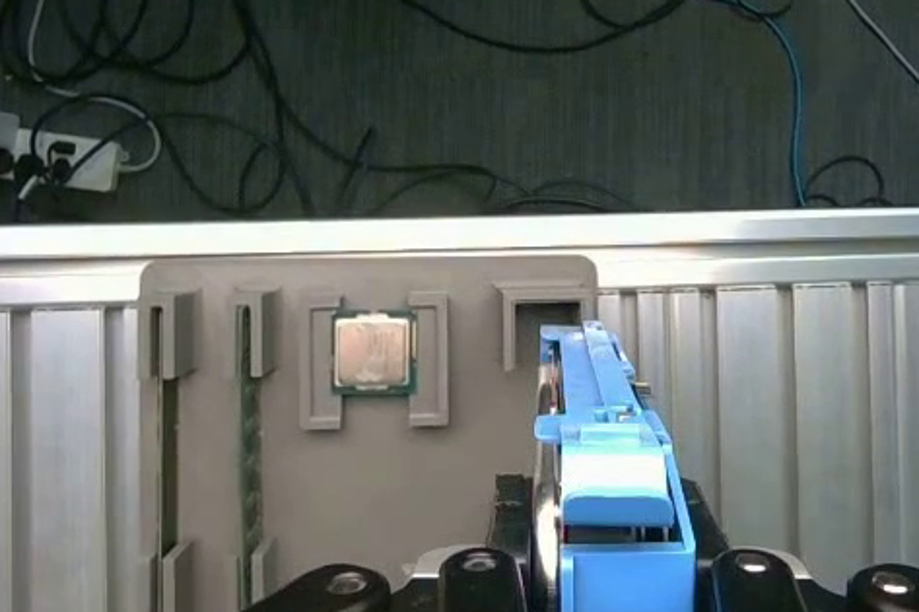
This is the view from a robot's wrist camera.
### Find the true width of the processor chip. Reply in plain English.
Just about 3.6 centimetres.

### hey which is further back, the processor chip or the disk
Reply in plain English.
That's the processor chip.

